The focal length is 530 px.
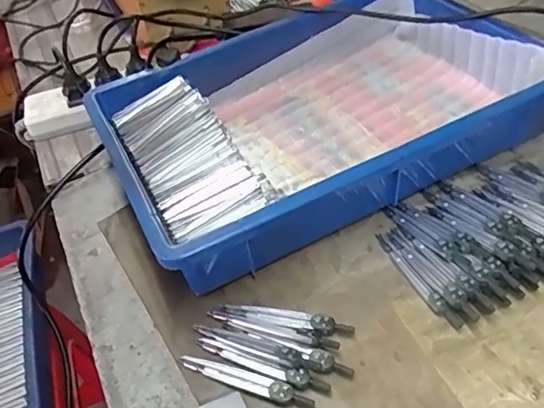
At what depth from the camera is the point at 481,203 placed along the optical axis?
47.5 centimetres

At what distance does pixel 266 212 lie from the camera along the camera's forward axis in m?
0.408

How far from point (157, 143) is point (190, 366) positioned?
220mm

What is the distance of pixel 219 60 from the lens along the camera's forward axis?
1.975ft

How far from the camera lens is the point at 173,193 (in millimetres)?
493

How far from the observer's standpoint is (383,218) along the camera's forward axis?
49.0 cm

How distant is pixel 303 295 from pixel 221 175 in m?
0.136

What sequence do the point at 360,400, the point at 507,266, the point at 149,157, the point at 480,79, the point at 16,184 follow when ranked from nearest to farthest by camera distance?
the point at 360,400 → the point at 507,266 → the point at 149,157 → the point at 480,79 → the point at 16,184

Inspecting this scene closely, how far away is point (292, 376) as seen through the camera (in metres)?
0.381

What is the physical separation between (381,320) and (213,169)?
0.671 feet

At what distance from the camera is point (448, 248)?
1.428 feet

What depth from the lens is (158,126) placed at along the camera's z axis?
52.3 cm

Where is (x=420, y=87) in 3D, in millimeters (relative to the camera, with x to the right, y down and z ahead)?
(170, -134, 611)

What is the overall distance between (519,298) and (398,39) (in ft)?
1.244

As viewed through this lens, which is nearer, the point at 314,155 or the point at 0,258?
the point at 314,155

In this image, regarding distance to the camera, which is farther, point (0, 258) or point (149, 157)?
point (0, 258)

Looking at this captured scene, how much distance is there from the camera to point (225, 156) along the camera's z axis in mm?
496

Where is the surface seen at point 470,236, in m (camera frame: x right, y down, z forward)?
(0.164, 0.027, 0.438)

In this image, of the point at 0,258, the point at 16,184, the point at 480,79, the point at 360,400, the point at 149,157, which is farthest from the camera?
the point at 16,184

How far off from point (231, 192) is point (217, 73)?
0.189 metres

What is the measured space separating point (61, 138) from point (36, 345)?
0.247m

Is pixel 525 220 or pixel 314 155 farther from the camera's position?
pixel 314 155

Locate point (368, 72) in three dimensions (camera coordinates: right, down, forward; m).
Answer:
(0.116, -0.158, 0.637)
